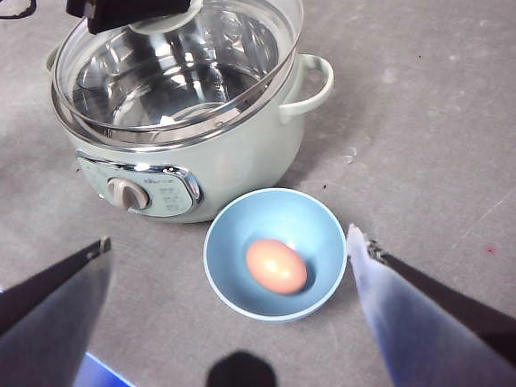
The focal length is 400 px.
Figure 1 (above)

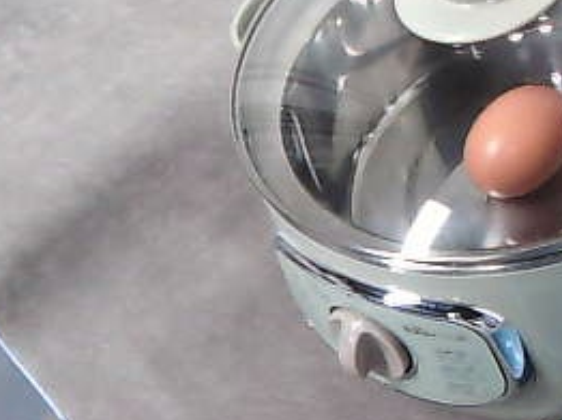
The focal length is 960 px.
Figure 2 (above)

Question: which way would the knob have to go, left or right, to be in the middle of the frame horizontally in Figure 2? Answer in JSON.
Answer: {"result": "left"}

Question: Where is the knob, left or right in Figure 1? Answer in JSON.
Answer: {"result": "left"}

